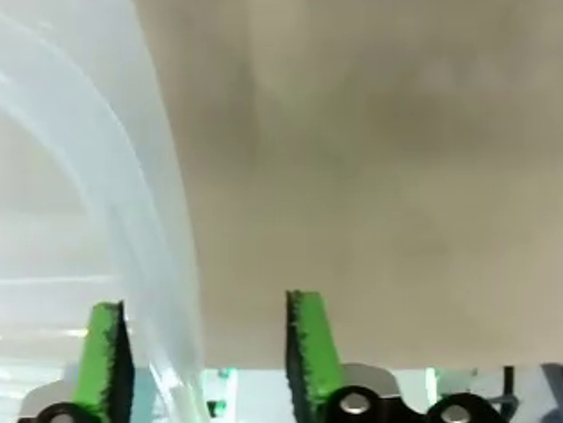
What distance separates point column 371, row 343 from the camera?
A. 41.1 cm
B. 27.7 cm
B. 27.7 cm
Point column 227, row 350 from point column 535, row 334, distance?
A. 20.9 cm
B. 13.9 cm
B. 13.9 cm
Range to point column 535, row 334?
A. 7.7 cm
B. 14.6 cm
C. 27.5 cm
C. 27.5 cm
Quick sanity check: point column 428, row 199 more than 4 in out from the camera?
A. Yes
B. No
A. Yes
